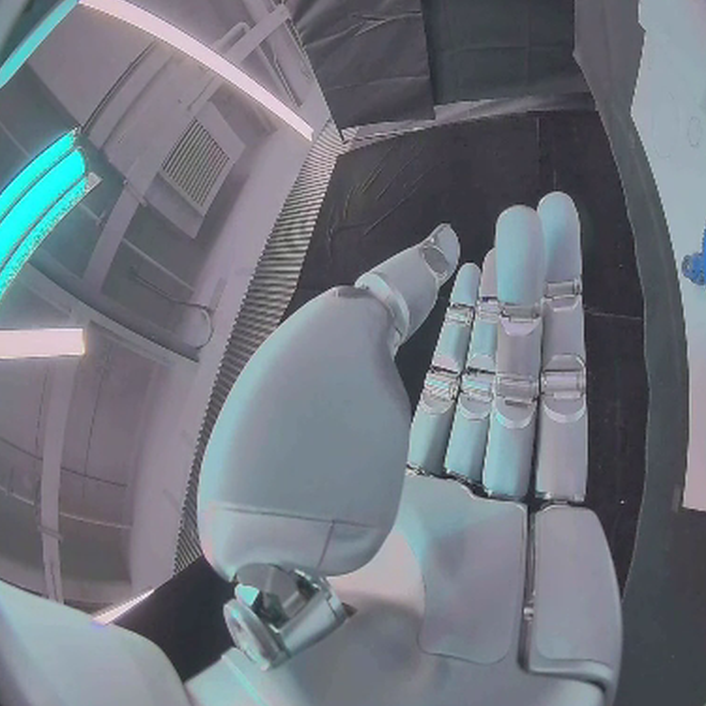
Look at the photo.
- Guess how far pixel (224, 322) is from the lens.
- 1.4m
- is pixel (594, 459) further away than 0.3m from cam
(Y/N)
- Y
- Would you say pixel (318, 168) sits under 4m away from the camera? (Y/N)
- Y
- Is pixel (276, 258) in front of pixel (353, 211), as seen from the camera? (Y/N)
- N
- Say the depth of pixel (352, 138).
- 1.4m
